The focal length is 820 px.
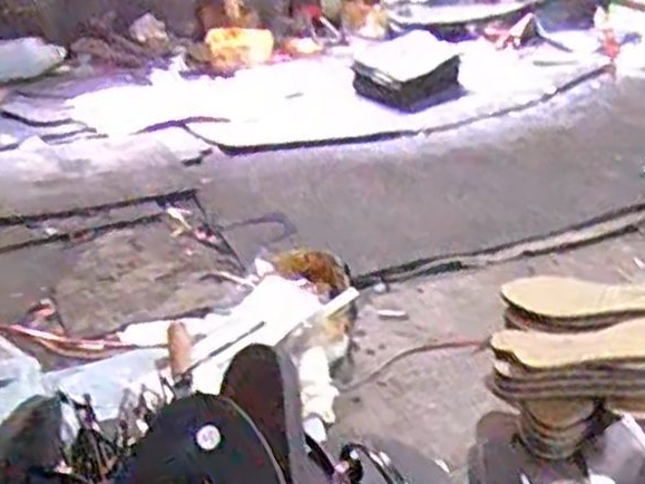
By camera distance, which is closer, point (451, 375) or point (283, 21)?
point (451, 375)

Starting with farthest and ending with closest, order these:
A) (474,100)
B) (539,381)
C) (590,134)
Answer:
1. (474,100)
2. (590,134)
3. (539,381)

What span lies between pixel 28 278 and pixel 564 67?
4.999ft

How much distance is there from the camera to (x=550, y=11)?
8.064 feet

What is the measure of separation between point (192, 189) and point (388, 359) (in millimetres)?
615

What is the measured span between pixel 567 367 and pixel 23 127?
1.377 metres

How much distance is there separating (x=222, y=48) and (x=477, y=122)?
776 millimetres

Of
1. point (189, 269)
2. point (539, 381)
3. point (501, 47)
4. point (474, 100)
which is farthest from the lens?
point (501, 47)

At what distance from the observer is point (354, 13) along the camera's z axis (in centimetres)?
245.7

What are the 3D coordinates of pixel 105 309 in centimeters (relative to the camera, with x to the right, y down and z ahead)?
(-34.8, 10.8, 130.4)

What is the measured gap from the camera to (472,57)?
7.436 feet

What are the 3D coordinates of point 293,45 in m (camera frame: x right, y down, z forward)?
(-0.084, -0.570, 2.369)

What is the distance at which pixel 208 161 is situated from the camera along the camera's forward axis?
5.632 feet

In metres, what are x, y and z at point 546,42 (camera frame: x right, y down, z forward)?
(0.645, -0.573, 2.365)

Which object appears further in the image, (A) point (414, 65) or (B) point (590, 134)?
(A) point (414, 65)

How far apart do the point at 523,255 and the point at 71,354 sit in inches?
30.88

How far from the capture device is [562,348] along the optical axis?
3.490 feet

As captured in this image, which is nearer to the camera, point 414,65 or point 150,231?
point 150,231

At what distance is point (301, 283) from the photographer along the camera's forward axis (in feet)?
3.971

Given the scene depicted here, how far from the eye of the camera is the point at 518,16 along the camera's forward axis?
2.493 metres

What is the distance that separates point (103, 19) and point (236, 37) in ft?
1.212

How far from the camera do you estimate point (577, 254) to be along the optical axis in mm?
1481

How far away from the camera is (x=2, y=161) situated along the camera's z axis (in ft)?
5.676
